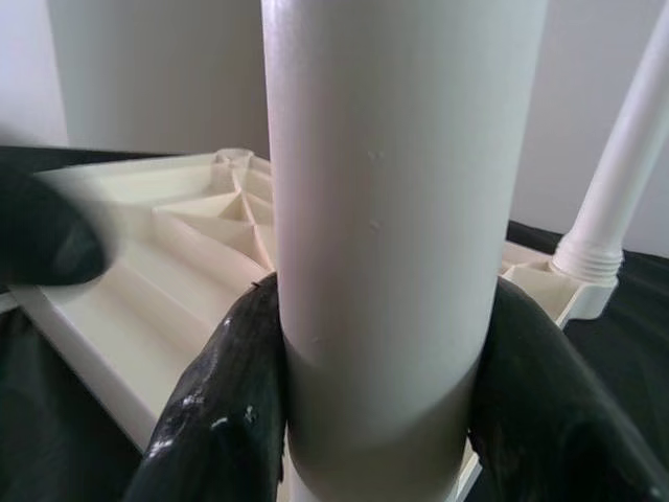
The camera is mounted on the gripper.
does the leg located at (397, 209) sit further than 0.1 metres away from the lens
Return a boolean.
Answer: false
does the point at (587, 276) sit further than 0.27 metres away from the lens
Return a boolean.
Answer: true
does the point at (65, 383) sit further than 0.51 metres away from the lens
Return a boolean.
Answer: false
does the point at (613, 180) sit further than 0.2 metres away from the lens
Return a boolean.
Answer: true
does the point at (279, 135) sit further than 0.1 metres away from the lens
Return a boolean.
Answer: false
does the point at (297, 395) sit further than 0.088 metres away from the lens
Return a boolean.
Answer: false
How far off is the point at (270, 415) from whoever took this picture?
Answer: approx. 0.06 metres
